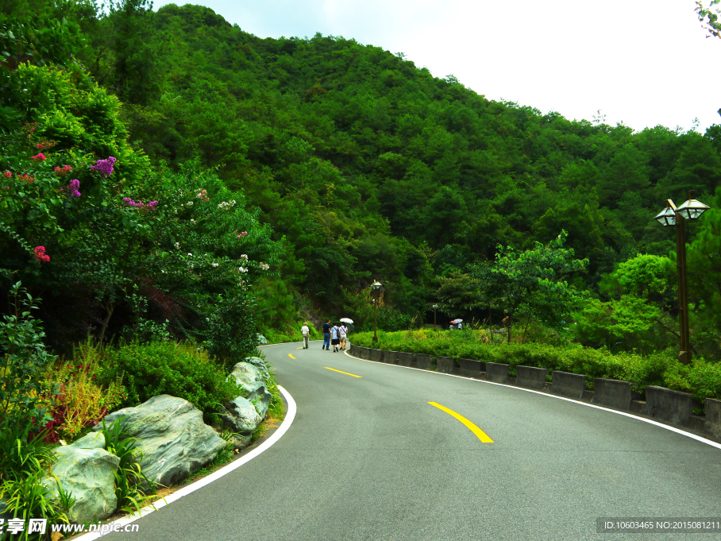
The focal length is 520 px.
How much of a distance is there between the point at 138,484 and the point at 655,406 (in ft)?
26.9

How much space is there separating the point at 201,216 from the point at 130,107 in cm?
1735

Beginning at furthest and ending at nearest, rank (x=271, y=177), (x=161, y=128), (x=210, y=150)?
(x=271, y=177), (x=210, y=150), (x=161, y=128)

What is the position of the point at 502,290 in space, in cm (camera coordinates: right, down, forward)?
(586, 82, 2123)

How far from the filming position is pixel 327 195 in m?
65.6

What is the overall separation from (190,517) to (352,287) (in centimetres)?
5613

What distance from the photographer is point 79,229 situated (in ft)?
29.9

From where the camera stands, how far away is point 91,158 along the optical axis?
1138 centimetres

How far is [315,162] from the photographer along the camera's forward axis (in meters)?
67.6

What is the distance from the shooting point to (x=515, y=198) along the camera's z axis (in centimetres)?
7242

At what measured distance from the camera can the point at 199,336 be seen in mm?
13587

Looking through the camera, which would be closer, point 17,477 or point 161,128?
point 17,477

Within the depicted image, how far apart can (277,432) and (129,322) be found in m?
5.78

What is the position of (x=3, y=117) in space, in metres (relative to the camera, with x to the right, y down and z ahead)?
(-3.52, -1.51, 5.25)

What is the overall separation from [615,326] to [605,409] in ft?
74.6

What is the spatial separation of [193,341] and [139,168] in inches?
396

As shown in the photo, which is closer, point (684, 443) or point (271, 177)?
point (684, 443)

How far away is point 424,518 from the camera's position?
4.41 m

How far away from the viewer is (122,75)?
92.6 ft

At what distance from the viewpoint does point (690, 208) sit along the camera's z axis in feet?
33.9

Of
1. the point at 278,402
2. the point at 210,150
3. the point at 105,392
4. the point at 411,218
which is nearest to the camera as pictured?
the point at 105,392

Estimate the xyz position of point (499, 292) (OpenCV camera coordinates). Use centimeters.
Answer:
(579, 92, 2133)

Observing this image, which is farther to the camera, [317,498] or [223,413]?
[223,413]
